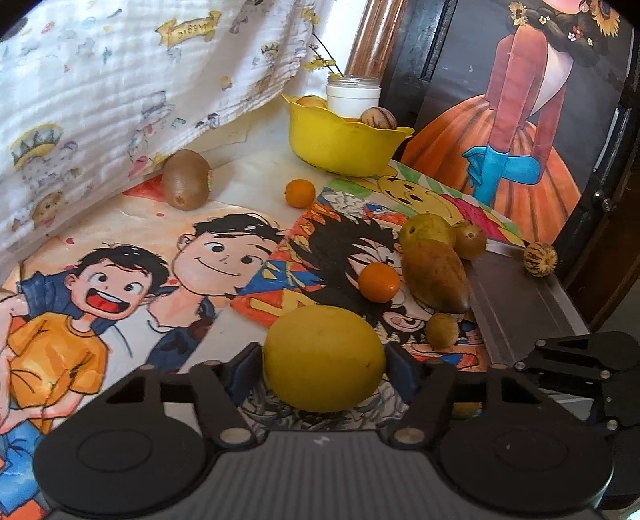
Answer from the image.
The camera is separated from point (216, 184) by 12.7 inches.
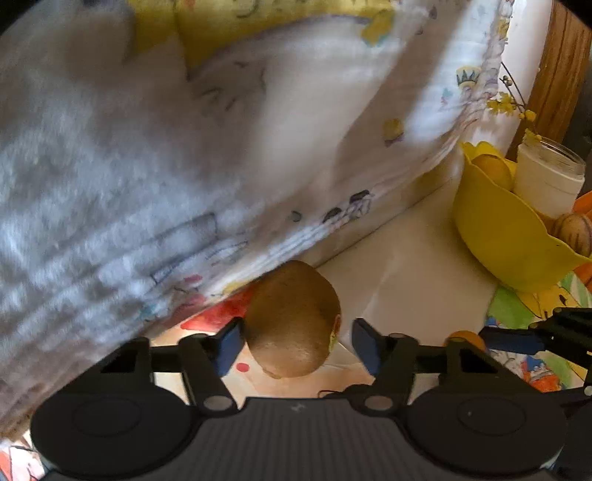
The camera is separated from point (477, 267) by 9.9 inches.
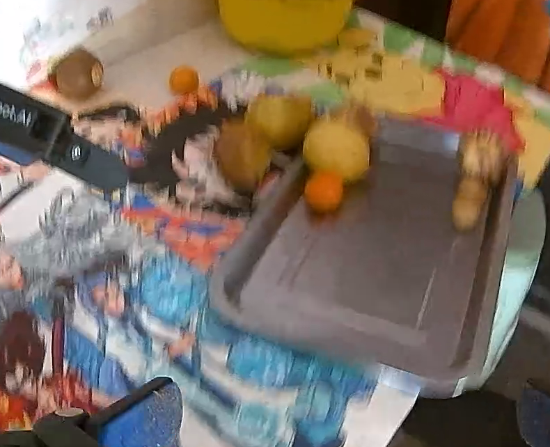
The camera is separated from point (200, 274) by 15.8 inches.
